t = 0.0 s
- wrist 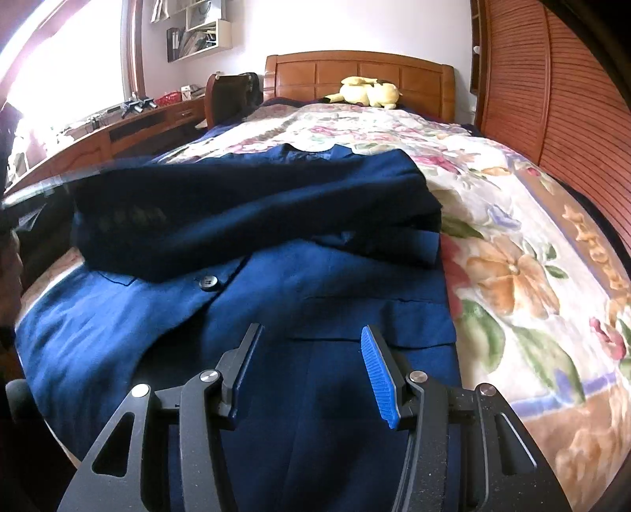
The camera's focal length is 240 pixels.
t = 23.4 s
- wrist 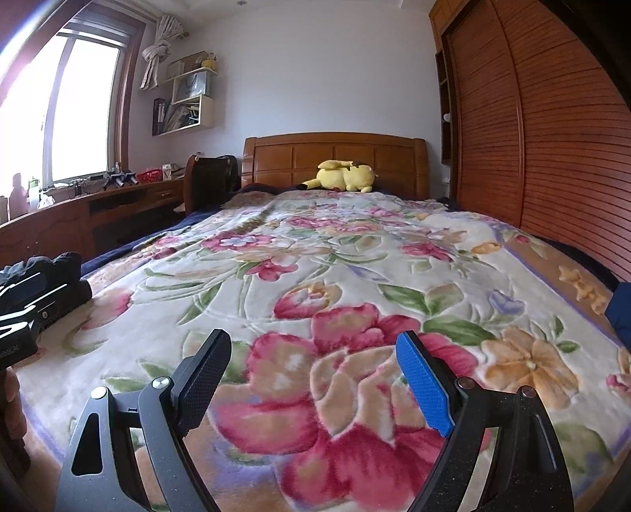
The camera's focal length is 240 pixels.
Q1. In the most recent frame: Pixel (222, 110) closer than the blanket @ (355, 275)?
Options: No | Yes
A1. No

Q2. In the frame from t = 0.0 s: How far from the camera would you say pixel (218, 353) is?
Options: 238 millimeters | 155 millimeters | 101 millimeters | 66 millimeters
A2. 155 millimeters

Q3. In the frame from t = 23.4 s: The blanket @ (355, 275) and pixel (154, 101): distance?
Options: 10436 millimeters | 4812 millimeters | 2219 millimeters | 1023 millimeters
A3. 2219 millimeters

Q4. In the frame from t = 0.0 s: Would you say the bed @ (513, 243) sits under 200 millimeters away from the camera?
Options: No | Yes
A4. No

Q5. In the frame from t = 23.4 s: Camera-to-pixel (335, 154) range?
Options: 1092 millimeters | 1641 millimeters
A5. 1641 millimeters

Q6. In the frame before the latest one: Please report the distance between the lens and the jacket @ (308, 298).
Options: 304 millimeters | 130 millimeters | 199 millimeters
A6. 199 millimeters

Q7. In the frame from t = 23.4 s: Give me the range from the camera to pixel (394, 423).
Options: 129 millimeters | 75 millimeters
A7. 129 millimeters

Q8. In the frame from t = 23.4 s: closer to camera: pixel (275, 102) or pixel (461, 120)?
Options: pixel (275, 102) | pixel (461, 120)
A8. pixel (461, 120)

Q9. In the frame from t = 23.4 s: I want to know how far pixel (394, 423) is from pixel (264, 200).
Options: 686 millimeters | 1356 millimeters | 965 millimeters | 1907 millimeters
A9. 1356 millimeters

